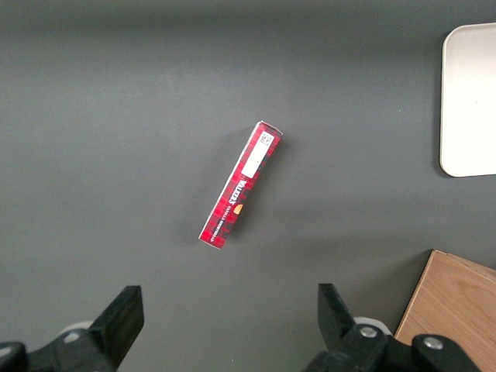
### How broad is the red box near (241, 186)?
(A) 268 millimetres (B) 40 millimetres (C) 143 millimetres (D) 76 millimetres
(B)

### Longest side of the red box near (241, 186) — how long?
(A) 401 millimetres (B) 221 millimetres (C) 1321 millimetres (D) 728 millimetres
(B)

